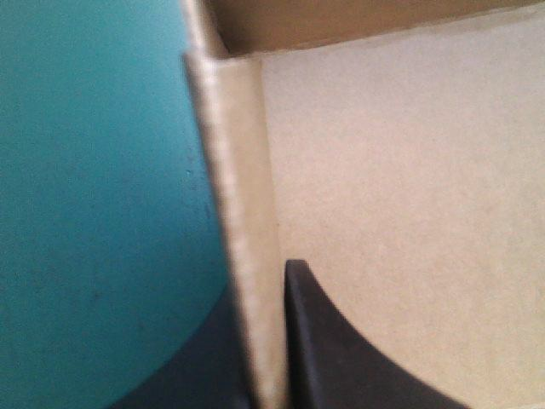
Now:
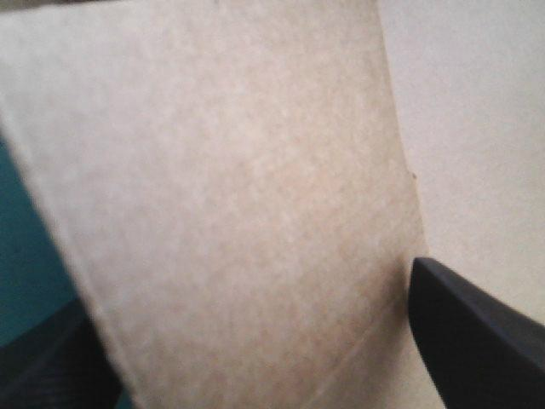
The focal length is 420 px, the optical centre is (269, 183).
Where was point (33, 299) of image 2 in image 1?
[180, 265]
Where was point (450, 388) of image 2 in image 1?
on the gripper
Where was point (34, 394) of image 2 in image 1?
on the gripper
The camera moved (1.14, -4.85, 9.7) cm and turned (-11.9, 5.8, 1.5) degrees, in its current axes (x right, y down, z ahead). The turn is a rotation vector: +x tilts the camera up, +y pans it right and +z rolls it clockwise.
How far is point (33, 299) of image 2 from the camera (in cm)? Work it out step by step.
Same point in image 1: (180, 265)
Lens distortion: small
Corrected for the turn = (180, 265) rotated by (11.9, -5.8, -1.5) degrees = (138, 181)
Disparity in y = 181 − 299 = -118 px
Pixels from centre = 181 − 183 = -2 px
Depth = (focal length × move down − pixels from centre × move ahead) / disparity = (420 × (-4.85) − (-2) × 9.7) / (-118) = (-2037 − (-19.4)) / (-118) = -2017.6 / (-118) = 17.1 cm
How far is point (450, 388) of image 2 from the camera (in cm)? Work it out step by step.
Same point in image 1: it moves with the camera, so can't triangulate
Estimated depth ≈ 9.8 cm
